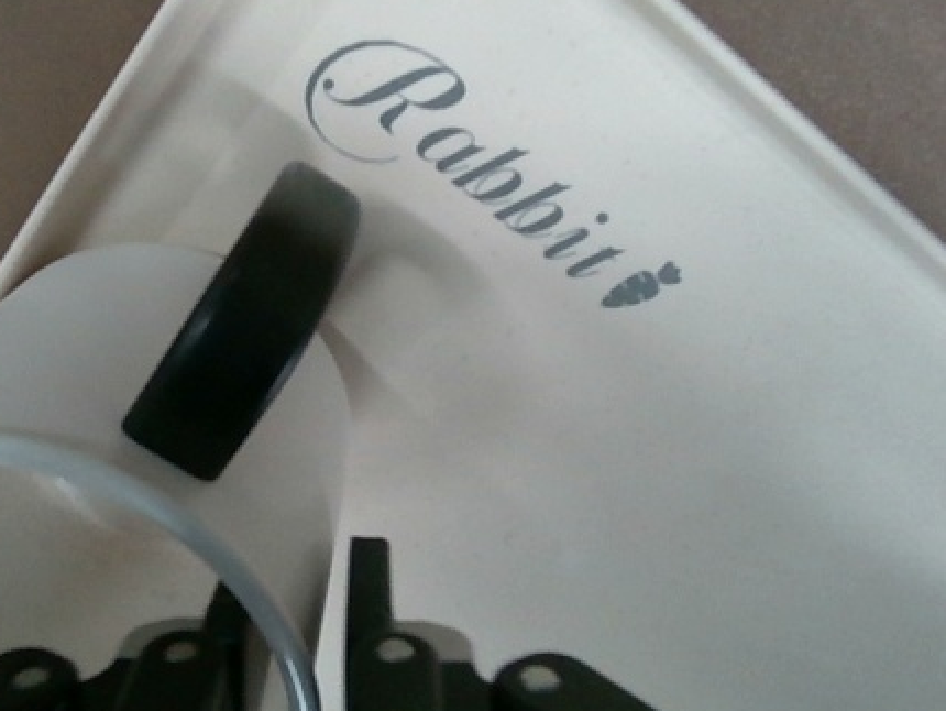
Could you tell me whether the black handle at pixel (x=229, y=362) would fit into a gap 2.9 centimeters wide?
a: No b: Yes
b
longest dimension the black handle at pixel (x=229, y=362)
a: 9.9 centimeters b: 5.1 centimeters c: 1.4 centimeters d: 2.7 centimeters
b
Need depth of the black handle at pixel (x=229, y=362) from the camera.
a: 69.7 centimeters b: 38.2 centimeters c: 21.0 centimeters d: 11.5 centimeters
d
